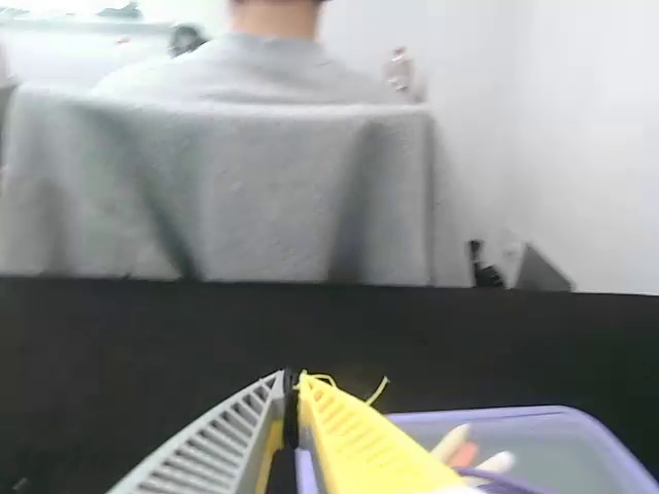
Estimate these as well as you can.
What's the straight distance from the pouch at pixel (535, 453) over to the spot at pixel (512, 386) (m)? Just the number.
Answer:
0.066
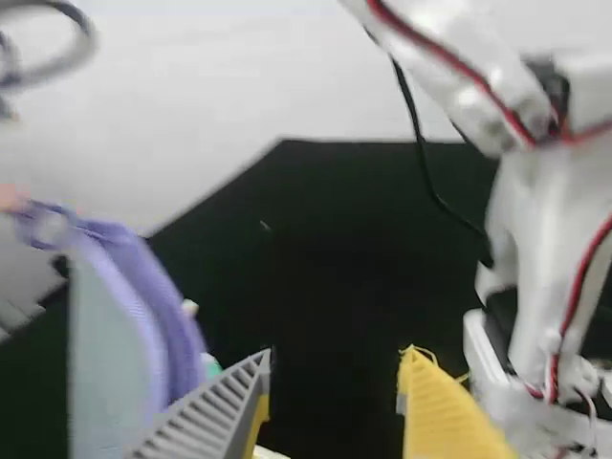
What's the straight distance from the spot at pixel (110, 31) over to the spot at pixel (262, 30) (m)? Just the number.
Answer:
0.521
